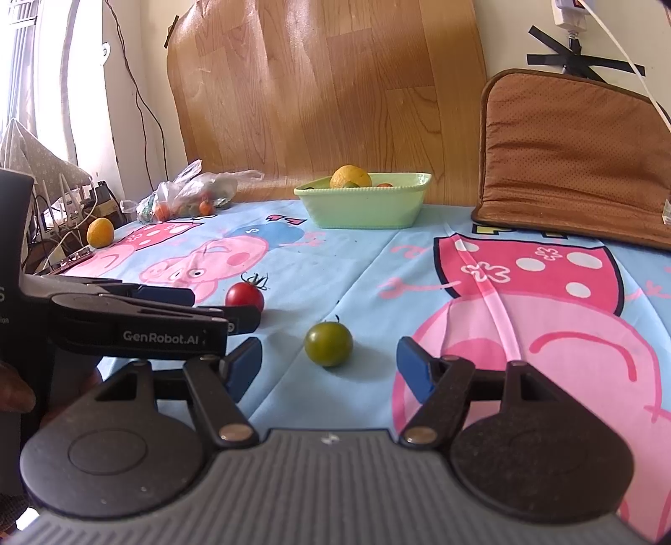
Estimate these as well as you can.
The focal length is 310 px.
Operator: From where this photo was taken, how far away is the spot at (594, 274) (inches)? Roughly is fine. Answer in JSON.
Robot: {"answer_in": 8}
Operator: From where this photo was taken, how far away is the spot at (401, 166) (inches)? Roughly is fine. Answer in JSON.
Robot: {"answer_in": 21}
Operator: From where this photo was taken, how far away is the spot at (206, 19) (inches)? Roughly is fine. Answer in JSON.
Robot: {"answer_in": 21}
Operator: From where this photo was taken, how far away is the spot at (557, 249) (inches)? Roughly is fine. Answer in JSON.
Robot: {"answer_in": 10}
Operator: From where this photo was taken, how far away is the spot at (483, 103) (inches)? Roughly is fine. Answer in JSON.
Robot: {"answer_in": 16}
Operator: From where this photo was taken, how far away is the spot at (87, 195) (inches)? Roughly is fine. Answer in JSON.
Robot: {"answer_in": 28}
